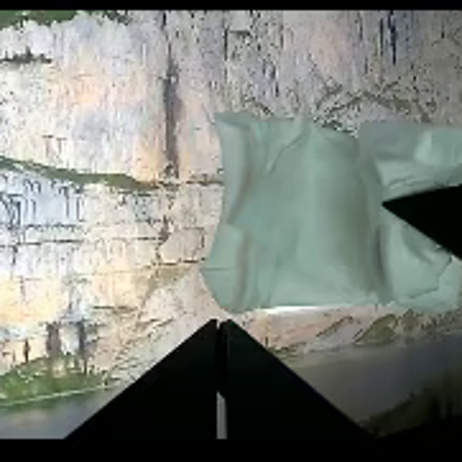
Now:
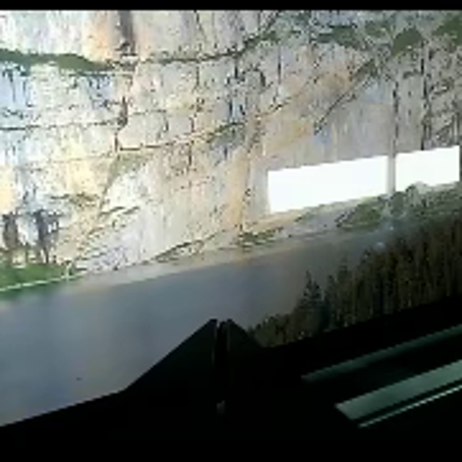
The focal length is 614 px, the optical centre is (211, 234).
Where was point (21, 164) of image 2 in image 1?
[69, 275]
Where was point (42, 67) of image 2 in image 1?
[94, 186]
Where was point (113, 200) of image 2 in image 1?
[150, 312]
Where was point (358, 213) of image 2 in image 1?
[373, 330]
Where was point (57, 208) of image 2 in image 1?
[98, 318]
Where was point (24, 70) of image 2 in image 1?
[78, 187]
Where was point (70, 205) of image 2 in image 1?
[110, 316]
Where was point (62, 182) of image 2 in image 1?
[105, 293]
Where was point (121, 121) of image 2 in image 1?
[162, 237]
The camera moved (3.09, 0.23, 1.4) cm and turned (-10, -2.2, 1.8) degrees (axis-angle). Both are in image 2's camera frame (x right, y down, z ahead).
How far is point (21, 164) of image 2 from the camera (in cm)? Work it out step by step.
Same point in image 1: (69, 275)
Lens distortion: small
Corrected for the turn = (69, 275) rotated by (10, 2.2, -1.8) degrees = (93, 172)
Disparity in x = 93 − 21 = 72 px
Pixels from centre = 93 − 211 = -118 px
Depth = (focal length × move right − pixels from centre × move ahead) / disparity = (614 × 3.09 − (-118) × 1.4) / 72 = (1897.26 − (-165.2)) / 72 = 2062.46 / 72 = 28.6 cm
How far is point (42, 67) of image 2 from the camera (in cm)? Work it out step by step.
Same point in image 1: (94, 186)
Lens distortion: small
Corrected for the turn = (94, 186) rotated by (10, 2.2, -1.8) degrees = (112, 80)
Disparity in x = 112 − 42 = 70 px
Pixels from centre = 112 − 211 = -99 px
Depth = (focal length × move right − pixels from centre × move ahead) / disparity = (614 × 3.09 − (-99) × 1.4) / 70 = (1897.26 − (-138.6)) / 70 = 2035.86 / 70 = 29.1 cm
